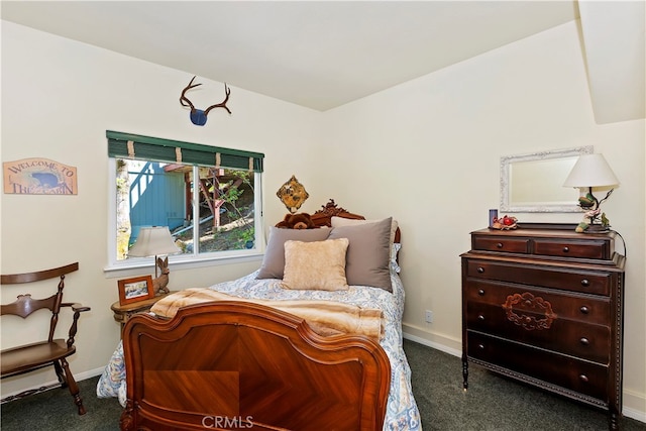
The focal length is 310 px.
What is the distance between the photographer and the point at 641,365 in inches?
78.9

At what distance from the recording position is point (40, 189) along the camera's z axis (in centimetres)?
229

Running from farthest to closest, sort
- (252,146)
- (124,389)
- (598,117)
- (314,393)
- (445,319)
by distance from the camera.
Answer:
1. (252,146)
2. (445,319)
3. (598,117)
4. (124,389)
5. (314,393)

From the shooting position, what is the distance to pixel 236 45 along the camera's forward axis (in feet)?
8.23

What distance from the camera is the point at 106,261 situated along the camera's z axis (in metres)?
2.58

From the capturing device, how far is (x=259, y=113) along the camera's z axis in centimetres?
356

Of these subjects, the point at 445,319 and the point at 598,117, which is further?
the point at 445,319

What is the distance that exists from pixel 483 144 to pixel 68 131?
3330 mm

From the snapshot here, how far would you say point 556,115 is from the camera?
2299 millimetres

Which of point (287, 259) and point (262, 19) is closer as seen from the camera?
point (262, 19)

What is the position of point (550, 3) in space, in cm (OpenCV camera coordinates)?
(146, -136, 201)

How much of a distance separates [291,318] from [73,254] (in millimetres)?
2085

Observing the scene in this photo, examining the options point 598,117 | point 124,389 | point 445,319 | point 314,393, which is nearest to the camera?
point 314,393

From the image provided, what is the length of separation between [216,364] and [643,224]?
105 inches

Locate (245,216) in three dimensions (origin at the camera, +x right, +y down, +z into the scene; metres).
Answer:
(-0.89, 0.01, 3.60)

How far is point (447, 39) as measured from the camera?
243cm

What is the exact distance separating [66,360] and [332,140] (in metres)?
3.30

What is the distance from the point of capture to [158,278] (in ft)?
8.68

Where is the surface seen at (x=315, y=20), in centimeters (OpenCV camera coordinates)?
(-5, -135, 218)

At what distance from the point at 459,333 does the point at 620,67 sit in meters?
2.25

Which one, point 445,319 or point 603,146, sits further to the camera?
point 445,319

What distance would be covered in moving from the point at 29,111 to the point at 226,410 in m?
2.46

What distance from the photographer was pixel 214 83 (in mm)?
3186
